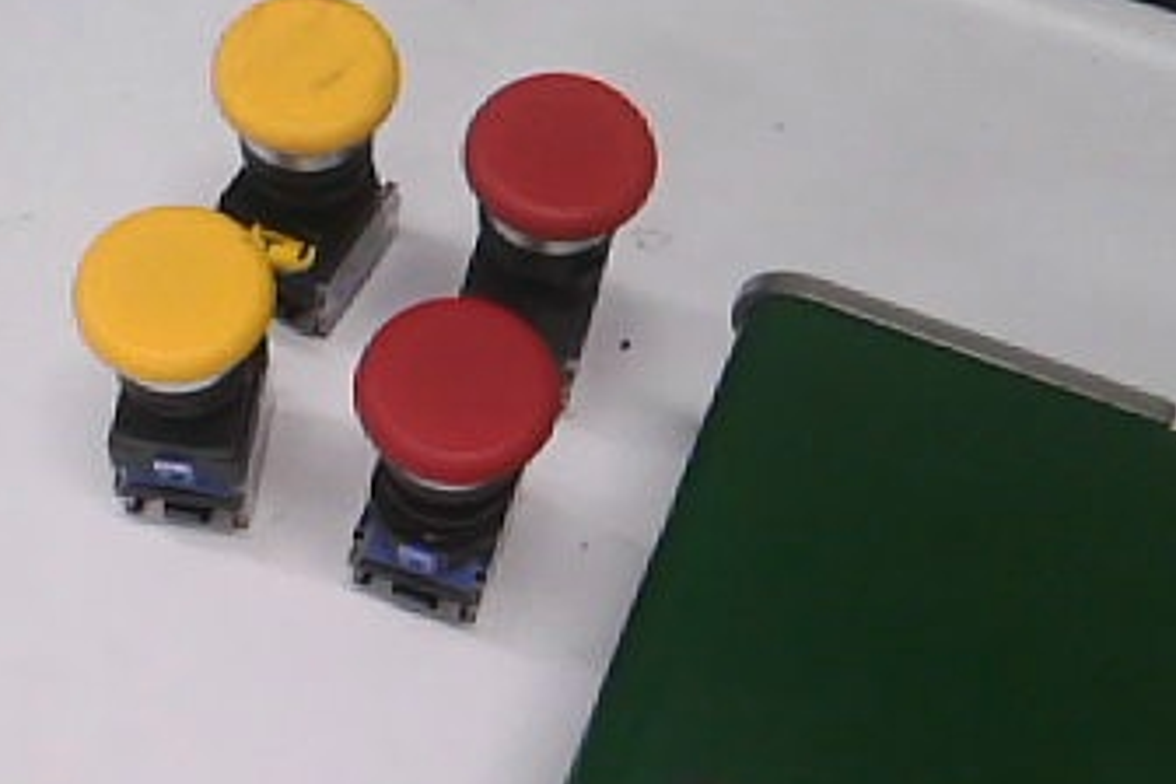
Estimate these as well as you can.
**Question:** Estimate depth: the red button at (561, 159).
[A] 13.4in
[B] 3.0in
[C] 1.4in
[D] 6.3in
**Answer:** [A] 13.4in

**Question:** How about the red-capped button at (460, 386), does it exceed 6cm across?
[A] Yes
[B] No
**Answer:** [B] No

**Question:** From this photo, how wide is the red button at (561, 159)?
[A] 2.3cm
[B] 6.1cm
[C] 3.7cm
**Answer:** [C] 3.7cm

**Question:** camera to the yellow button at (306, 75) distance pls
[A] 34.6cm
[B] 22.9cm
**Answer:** [A] 34.6cm

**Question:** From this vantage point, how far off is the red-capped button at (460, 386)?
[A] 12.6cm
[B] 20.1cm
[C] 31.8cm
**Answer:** [C] 31.8cm

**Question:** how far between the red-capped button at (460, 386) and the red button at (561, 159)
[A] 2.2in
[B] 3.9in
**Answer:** [A] 2.2in

